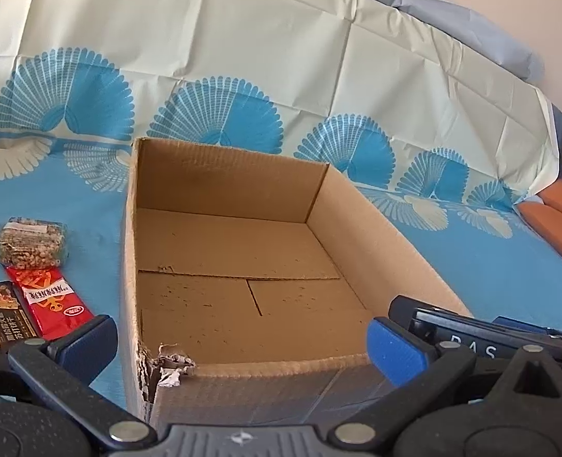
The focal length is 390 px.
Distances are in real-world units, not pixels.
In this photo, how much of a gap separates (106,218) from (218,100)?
0.32 m

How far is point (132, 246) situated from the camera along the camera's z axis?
0.857 feet

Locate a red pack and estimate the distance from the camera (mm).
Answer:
(51, 303), 332 mm

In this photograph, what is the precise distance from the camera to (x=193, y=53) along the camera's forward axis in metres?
0.63

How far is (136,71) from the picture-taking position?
23.88 inches

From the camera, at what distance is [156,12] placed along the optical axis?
0.58 metres

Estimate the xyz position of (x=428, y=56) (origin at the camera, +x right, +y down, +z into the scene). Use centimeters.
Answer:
(36.9, -41.4, 82.5)

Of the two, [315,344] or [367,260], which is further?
[367,260]

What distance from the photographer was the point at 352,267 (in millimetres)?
479

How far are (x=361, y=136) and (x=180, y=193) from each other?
0.48 m

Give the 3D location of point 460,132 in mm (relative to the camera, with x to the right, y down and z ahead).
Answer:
(488, -254, 934)

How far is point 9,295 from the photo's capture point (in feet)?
1.00

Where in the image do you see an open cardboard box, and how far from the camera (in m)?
[385,237], 0.430 m

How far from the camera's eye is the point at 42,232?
381 millimetres

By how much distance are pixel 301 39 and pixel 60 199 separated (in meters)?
0.53

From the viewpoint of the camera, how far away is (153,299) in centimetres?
36.8

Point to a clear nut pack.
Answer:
(31, 243)

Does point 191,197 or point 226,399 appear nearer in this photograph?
point 226,399

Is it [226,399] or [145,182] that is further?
[145,182]

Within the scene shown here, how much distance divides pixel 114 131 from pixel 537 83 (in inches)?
54.35

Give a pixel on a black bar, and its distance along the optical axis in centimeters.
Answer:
(2, 321), 27.4 centimeters
